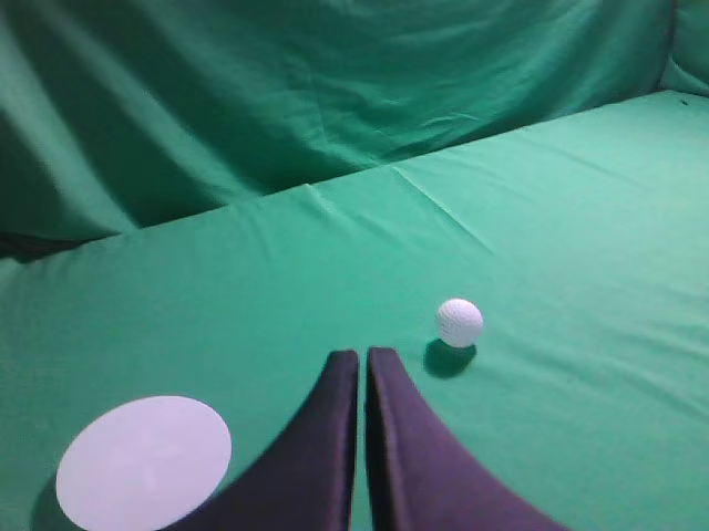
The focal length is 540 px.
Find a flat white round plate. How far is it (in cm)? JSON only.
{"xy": [145, 460], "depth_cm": 39.1}
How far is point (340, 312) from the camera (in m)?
0.52
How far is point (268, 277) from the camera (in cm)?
59.3
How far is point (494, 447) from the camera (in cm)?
37.5
